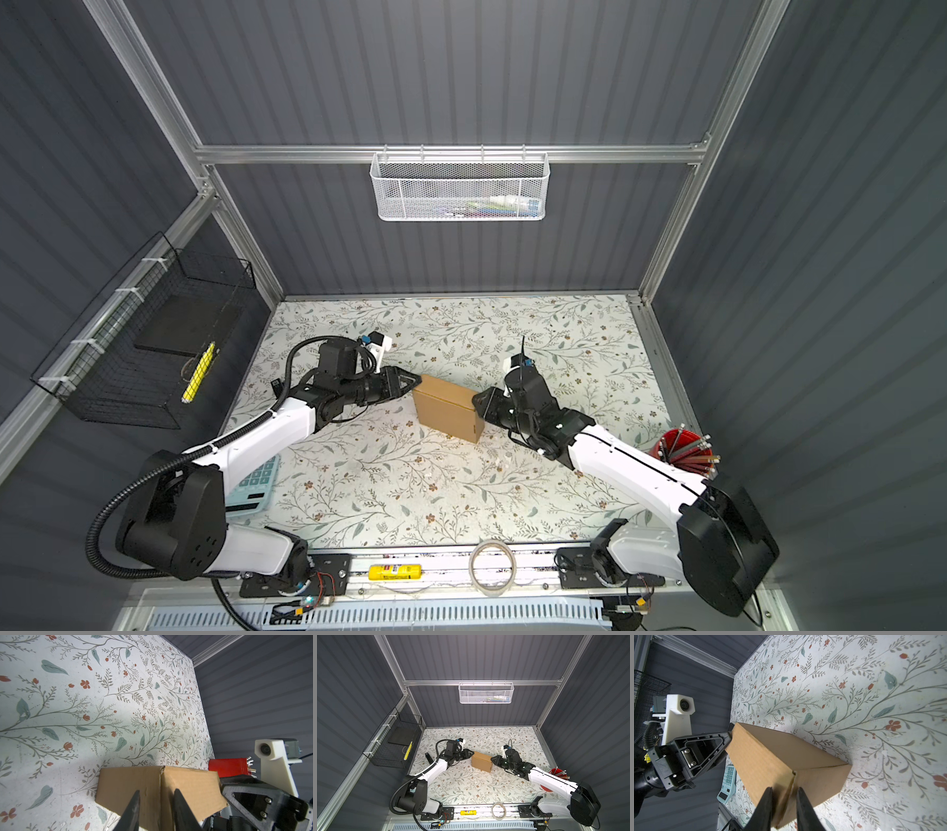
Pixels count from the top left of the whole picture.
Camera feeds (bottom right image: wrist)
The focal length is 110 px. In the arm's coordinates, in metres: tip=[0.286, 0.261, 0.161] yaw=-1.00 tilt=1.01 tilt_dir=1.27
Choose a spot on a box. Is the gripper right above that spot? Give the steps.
Box: at (769, 756)
Going straight down, the gripper lands at: (783, 793)
Error right in the picture: about -0.016 m
Error up in the picture: about 0.028 m
Picture right, in the arm's axes = (cos(yaw), sin(yaw)) = (cos(-1.00), sin(-1.00)) = (0.540, -0.841)
Picture up, in the arm's axes = (-sin(yaw), cos(yaw)) = (0.841, 0.540)
Move = error right * picture right + error up * picture up = -0.016 * (0.540, -0.841) + 0.028 * (0.841, 0.540) = (0.015, 0.029) m
Target = tip + move = (0.286, 0.261) + (0.015, 0.029) = (0.301, 0.290) m
Distance to move = sqrt(0.015^2 + 0.029^2) = 0.033 m
Lined up (within 0.02 m)? 0.033 >= 0.02, so no
